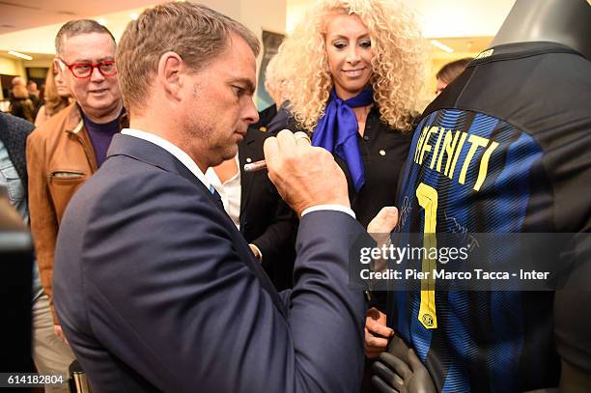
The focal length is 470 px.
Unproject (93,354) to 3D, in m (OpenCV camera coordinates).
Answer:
(-0.31, 0.25, 0.73)

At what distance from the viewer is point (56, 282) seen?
78 cm

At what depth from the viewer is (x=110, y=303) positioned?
2.18 feet

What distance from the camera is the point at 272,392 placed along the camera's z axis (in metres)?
0.65

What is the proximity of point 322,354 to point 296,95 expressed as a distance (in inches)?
61.7

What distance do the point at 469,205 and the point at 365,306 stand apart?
0.90 feet

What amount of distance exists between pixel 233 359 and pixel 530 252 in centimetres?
52

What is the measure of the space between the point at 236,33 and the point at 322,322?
0.58m

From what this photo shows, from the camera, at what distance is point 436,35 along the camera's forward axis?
20.0 ft

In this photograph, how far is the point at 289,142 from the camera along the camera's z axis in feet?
2.92

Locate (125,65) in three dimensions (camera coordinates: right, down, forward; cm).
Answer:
(-33, -25, 90)

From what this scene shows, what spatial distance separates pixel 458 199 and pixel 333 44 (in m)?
1.26

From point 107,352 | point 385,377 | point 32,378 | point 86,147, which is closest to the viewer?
point 32,378

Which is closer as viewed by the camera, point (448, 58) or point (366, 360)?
point (366, 360)

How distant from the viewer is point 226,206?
6.57 ft

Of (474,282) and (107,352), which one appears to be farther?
(474,282)

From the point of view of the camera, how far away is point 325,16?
1.99 metres

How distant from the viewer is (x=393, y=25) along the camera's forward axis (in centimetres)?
195

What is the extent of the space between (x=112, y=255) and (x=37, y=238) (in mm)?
1573

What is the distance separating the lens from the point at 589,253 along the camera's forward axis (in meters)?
0.68

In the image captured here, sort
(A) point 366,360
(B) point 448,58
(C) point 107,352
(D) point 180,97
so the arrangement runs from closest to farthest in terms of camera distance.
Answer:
(C) point 107,352, (D) point 180,97, (A) point 366,360, (B) point 448,58

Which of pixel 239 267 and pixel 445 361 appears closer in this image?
pixel 239 267

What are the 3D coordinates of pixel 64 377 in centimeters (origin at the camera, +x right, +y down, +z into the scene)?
(-86, 67, 174)
